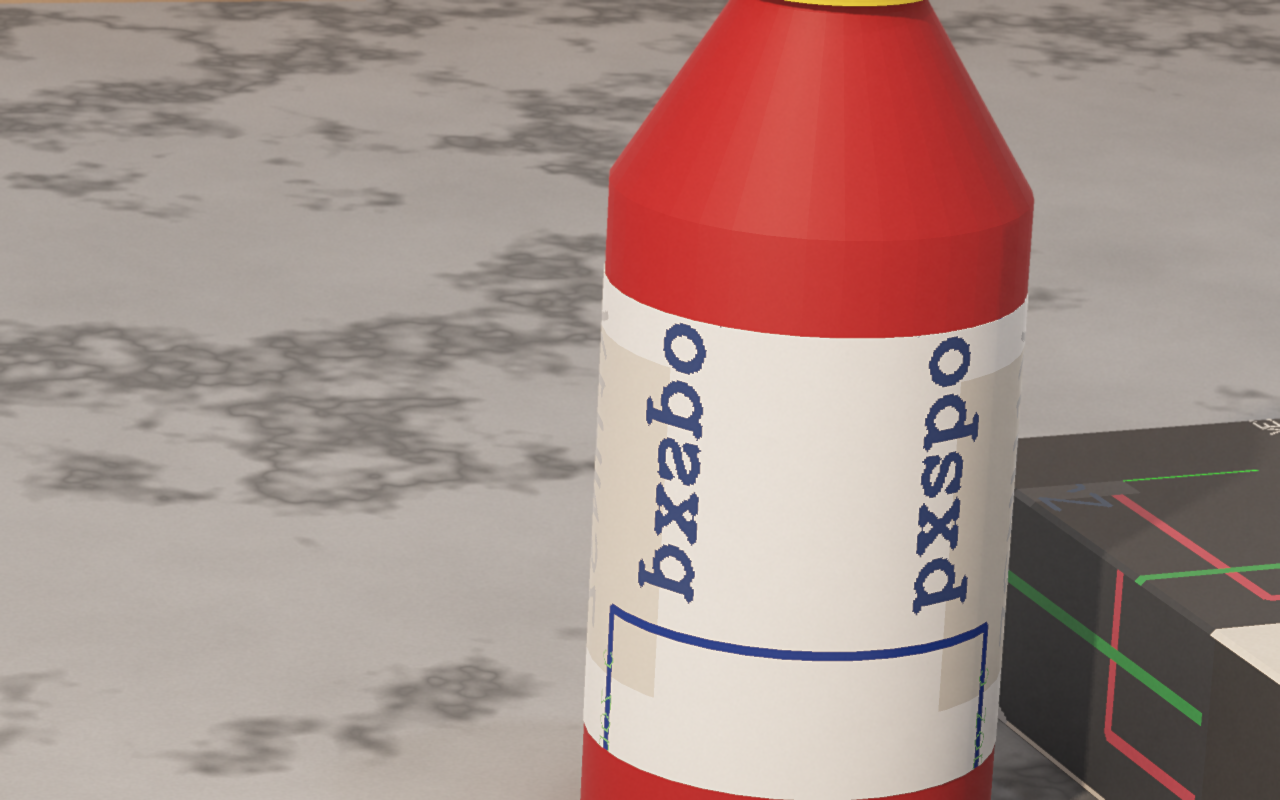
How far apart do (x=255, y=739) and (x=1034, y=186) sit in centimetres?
38.1

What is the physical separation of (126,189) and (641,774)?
0.375 m

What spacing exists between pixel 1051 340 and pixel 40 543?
23.3 centimetres

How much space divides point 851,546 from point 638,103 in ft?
1.537

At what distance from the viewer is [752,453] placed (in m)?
0.668

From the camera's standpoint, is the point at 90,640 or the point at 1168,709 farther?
the point at 90,640

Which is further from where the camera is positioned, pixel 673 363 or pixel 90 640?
pixel 90 640

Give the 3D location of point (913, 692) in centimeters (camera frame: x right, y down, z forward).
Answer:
(3.8, 4.0, 68.2)

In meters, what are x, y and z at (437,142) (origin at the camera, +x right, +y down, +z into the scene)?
(-0.045, -0.057, 1.087)

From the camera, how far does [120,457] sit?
0.862 metres

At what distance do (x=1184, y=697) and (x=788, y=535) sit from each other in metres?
0.068

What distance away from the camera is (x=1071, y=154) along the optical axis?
43.46 inches

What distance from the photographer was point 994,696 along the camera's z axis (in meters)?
0.700

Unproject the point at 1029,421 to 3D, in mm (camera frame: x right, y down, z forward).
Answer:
(72, 4, 908)

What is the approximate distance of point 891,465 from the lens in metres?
0.670

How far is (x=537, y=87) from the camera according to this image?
1.141 m

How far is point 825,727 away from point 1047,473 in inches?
3.58

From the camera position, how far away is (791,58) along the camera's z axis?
0.666m

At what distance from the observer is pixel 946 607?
2.235ft

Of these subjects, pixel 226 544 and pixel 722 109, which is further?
pixel 226 544

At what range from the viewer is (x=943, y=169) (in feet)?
2.185
